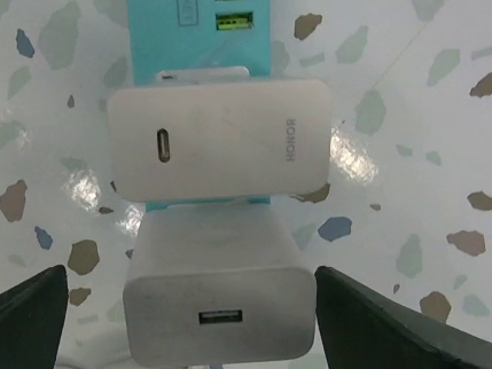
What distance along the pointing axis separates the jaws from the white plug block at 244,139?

5 mm

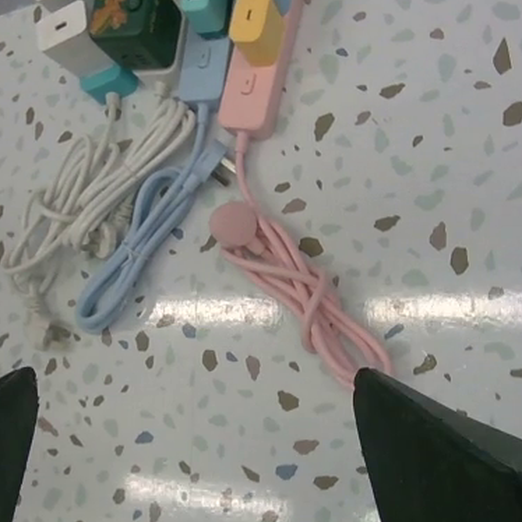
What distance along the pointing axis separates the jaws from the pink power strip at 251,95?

350 mm

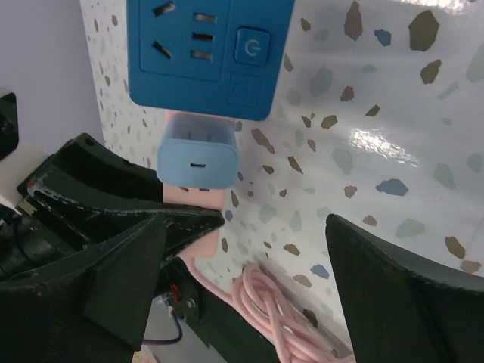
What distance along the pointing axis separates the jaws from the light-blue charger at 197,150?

26 mm

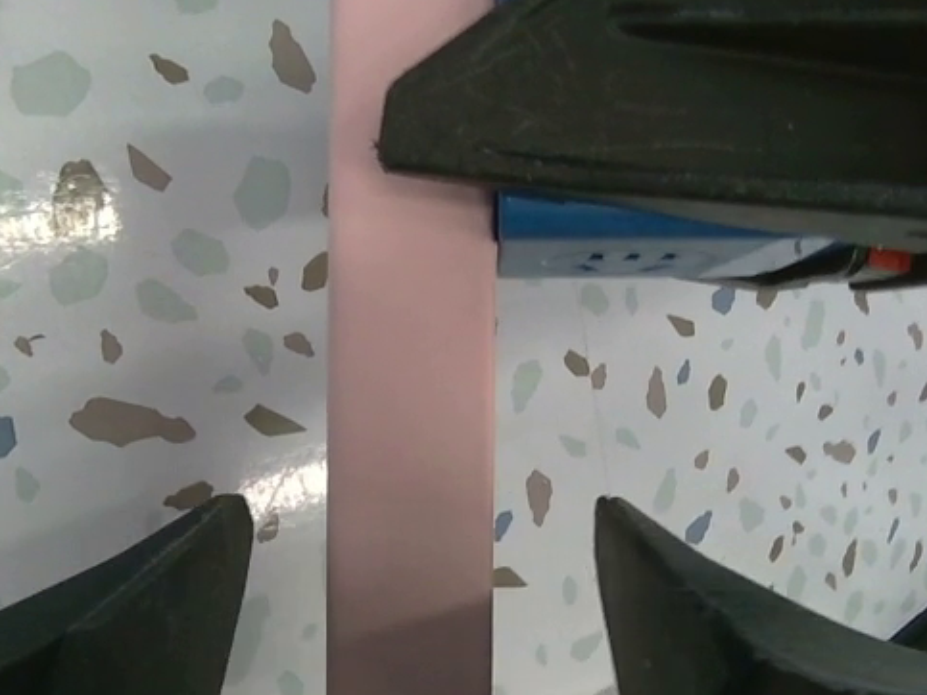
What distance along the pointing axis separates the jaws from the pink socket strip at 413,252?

9 mm

